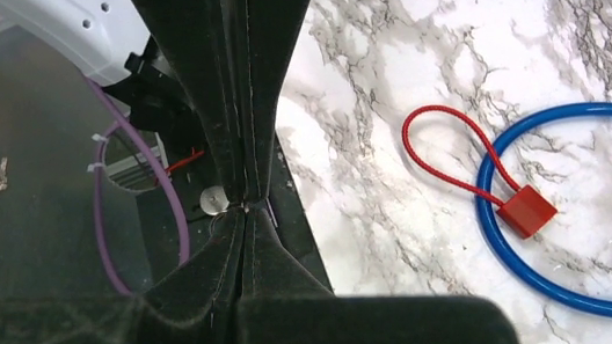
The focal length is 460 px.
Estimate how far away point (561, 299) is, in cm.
33.9
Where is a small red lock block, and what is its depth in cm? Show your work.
Pixel: (525, 211)
Edge pixels: (511, 227), (541, 197)
Size in the image = √((541 − 511)² + (227 − 197)²) = 42 px
Actual size ≈ 3.4 cm
Depth = focal length × actual size / size in the image = 460 × 3.4 / 42 = 37.2 cm
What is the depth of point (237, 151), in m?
0.12
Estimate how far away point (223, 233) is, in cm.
11.7
